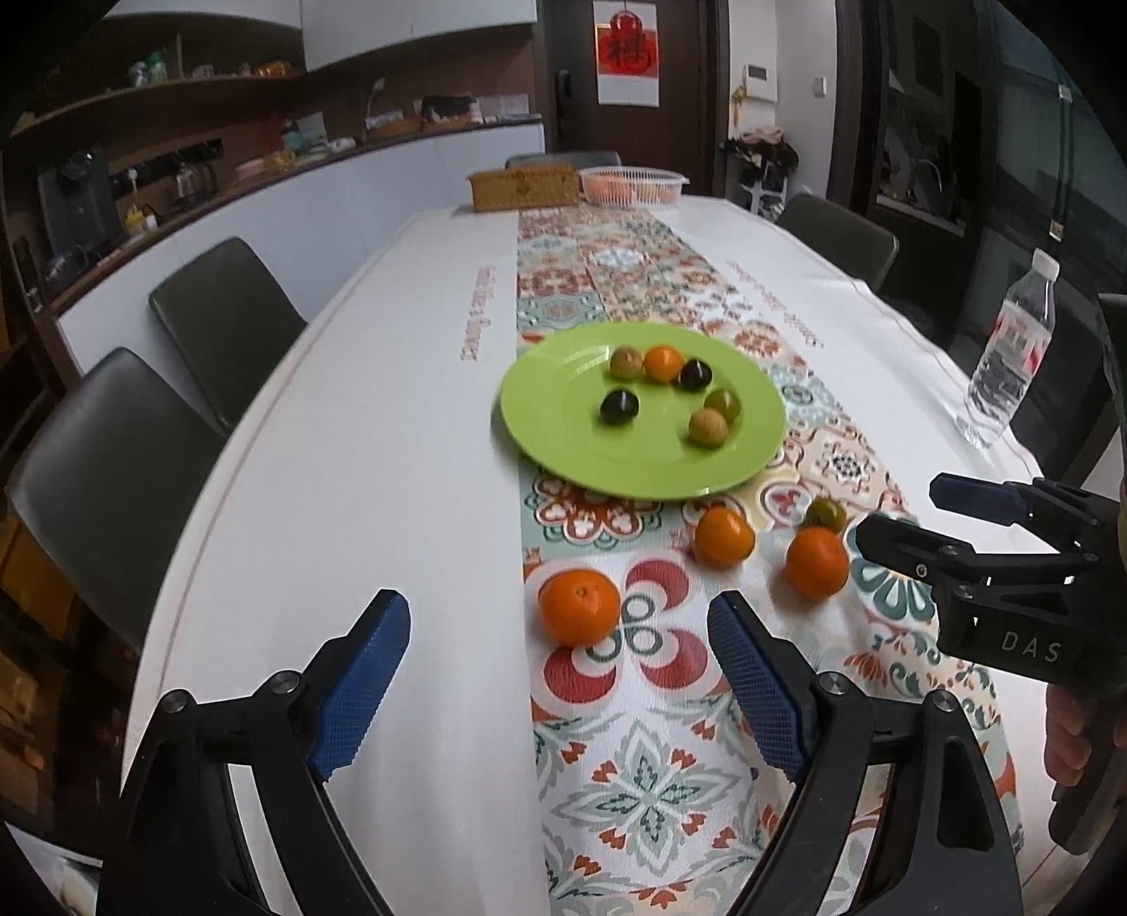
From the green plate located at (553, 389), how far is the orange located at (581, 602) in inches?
7.6 inches
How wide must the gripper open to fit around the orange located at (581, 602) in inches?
1.5 inches
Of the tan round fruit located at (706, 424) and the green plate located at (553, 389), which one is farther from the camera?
the green plate
